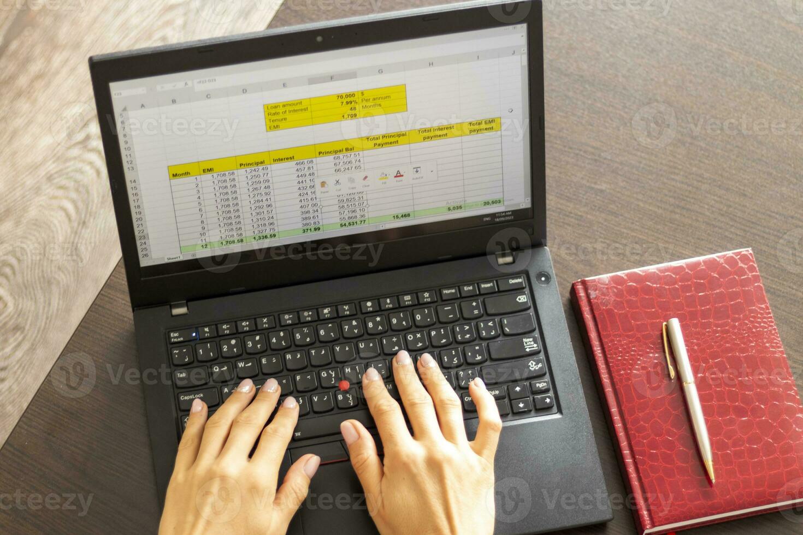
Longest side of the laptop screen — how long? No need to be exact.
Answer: 12 in
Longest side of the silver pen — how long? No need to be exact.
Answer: 5 in
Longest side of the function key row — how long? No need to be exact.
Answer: 11 in
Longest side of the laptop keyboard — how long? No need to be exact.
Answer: 11 in
